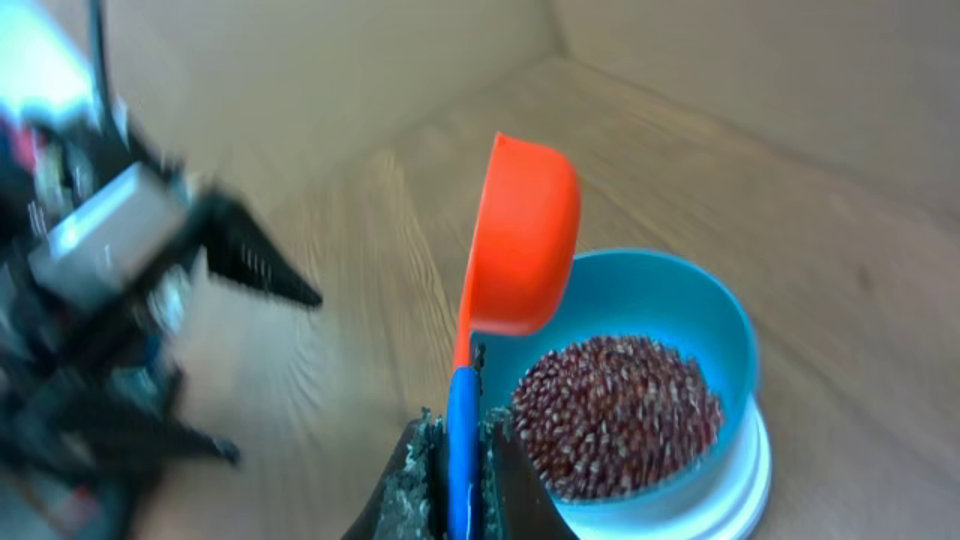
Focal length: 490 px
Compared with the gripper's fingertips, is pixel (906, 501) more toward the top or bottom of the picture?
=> bottom
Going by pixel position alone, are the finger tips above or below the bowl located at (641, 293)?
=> below
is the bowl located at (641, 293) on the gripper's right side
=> yes
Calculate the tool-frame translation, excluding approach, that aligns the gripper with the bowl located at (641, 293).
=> right by 4.2 in; down by 3.0 in
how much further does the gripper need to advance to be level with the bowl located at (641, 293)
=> 8.4 in
